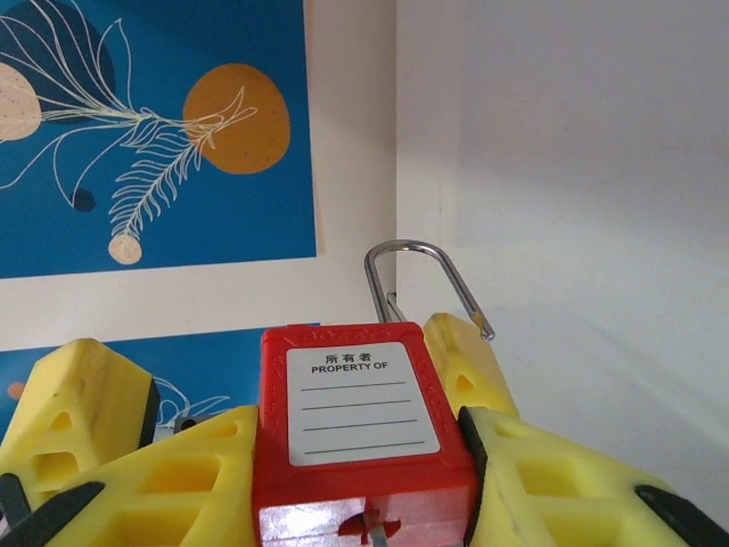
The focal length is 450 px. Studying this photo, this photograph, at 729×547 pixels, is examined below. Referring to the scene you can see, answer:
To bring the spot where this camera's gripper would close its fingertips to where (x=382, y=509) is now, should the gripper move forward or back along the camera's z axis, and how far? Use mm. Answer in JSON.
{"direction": "back", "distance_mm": 21}

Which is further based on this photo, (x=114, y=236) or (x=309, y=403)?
(x=114, y=236)

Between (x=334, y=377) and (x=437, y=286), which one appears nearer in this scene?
(x=334, y=377)

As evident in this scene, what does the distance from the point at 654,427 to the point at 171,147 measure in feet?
2.231

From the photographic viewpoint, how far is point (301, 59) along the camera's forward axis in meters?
0.665

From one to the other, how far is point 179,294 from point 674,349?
2.291ft

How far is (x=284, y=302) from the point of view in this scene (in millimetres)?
775

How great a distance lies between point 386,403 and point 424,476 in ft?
0.051

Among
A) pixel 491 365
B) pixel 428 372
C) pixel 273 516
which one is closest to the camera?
pixel 273 516

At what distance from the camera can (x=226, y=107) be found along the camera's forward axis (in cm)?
66.7

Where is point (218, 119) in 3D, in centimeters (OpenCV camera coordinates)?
(-21.7, -23.2, 67.1)

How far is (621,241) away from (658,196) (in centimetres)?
3.3

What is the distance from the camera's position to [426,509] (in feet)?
0.243

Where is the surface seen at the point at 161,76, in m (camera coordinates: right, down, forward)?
(-0.291, -0.284, 0.641)

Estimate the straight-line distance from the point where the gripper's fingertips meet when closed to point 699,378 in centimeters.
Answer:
18.2

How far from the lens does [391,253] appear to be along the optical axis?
30.77 inches

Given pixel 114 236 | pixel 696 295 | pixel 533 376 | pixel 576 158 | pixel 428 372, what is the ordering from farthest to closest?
pixel 114 236, pixel 533 376, pixel 576 158, pixel 696 295, pixel 428 372

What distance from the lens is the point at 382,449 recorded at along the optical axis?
0.252 feet

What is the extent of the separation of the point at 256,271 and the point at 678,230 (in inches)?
24.99

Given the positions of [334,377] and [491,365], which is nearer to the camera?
[334,377]

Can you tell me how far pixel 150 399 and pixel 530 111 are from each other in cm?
29.7

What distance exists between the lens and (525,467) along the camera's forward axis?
0.071 meters

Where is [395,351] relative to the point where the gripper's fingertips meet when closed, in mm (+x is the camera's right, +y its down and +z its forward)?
(6, -17, 2)

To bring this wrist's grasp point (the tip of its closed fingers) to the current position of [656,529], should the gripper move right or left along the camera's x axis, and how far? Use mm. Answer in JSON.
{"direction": "right", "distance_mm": 34}

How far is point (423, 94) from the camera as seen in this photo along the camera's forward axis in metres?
0.543

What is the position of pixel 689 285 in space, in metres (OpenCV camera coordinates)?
(0.147, 0.005, 0.199)

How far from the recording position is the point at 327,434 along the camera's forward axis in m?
0.079
